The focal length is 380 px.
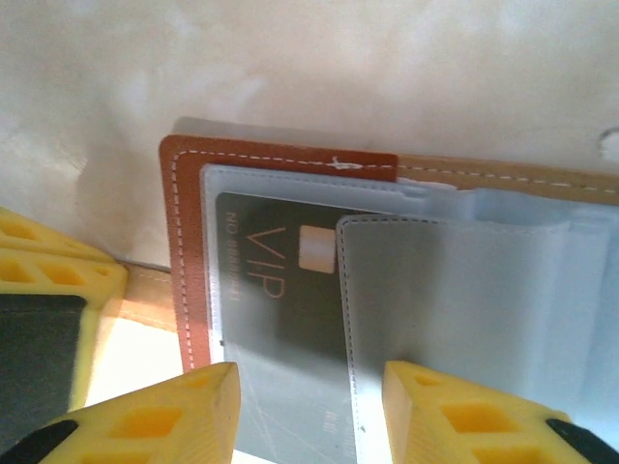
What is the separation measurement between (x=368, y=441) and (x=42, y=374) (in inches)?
3.18

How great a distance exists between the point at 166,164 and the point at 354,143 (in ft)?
0.159

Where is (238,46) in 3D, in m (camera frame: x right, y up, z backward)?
(-0.016, 0.043, -0.085)

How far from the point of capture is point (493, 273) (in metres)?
0.080

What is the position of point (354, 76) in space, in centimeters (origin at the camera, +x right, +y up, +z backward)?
(1.0, 3.4, -8.1)

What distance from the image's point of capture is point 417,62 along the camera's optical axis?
0.077 meters

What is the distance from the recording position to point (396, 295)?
0.087 m

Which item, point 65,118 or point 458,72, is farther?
point 65,118

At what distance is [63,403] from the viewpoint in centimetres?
8.9

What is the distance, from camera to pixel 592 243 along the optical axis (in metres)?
0.075

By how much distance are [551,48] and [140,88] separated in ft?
0.300

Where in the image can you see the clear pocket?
(455,290)

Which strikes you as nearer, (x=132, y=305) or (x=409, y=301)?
(x=409, y=301)

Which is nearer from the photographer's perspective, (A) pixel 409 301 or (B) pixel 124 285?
(A) pixel 409 301

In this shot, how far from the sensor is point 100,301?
88mm

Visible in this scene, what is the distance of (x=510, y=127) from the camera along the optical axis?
0.251 feet

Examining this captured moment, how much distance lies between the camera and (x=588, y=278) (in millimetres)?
77

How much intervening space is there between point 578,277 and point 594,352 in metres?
0.017
